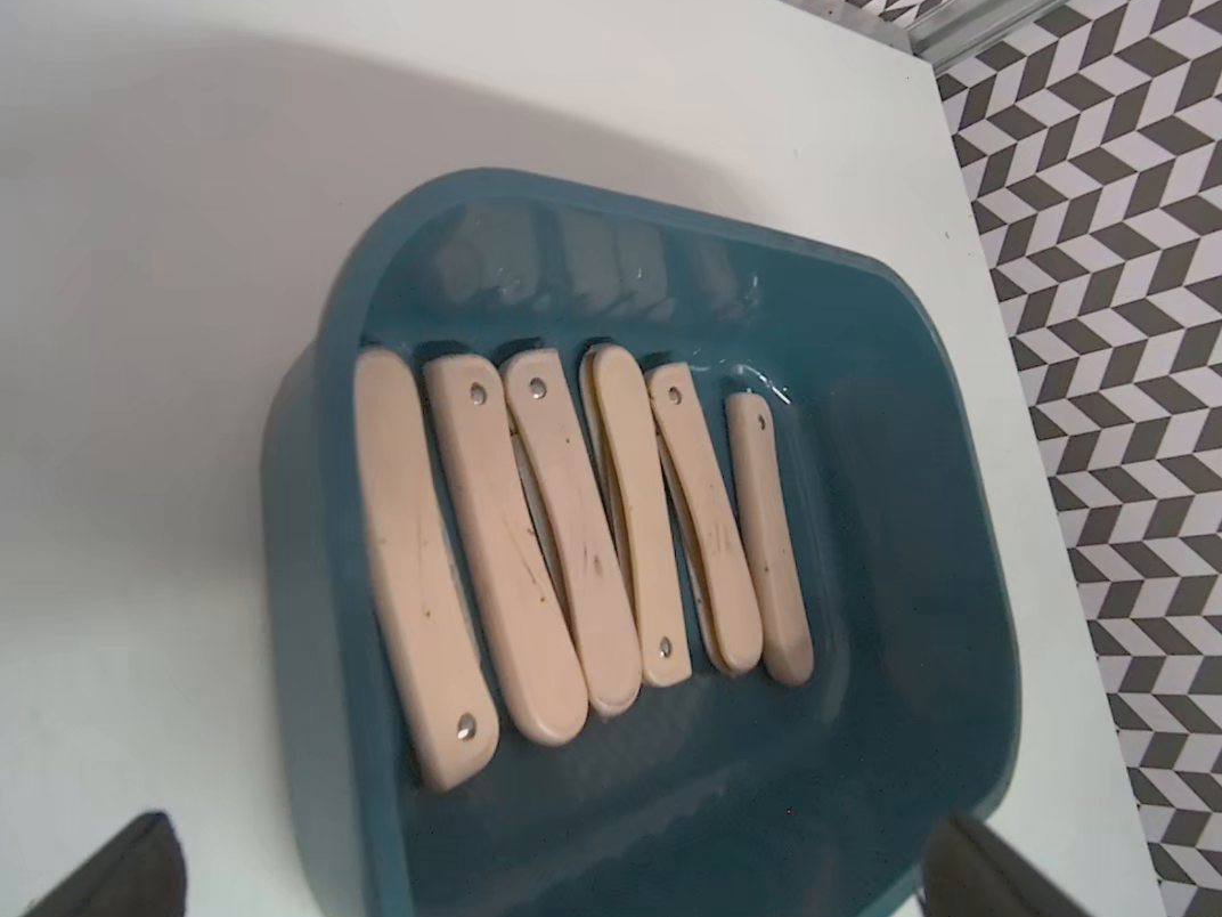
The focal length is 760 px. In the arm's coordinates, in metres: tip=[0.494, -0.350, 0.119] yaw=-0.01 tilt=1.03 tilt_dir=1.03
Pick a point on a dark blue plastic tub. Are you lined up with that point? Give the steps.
Dark blue plastic tub: at (657, 870)
Where the gripper would land if it went straight down: (349, 803)
Gap right in the image ≈ 0.115 m
Gap up in the image ≈ -0.025 m
Image right, in the arm's axes = (cos(yaw), sin(yaw)) = (cos(-0.01), sin(-0.01)) = (1.000, -0.010)
Image up, in the arm's axes = (-sin(yaw), cos(yaw)) = (0.010, 1.000)
Move = gap right × image right + gap up × image up = 0.115 × (1.000, -0.010) + (-0.025) × (0.010, 1.000) = (0.115, -0.026) m
Goal = tip + move = (0.494, -0.350) + (0.115, -0.026) = (0.609, -0.376) m
Length of the move = √(0.115² + (-0.026)²) = 0.118 m
Lined up (within 0.02 m)? 0.118 ≥ 0.02, so no
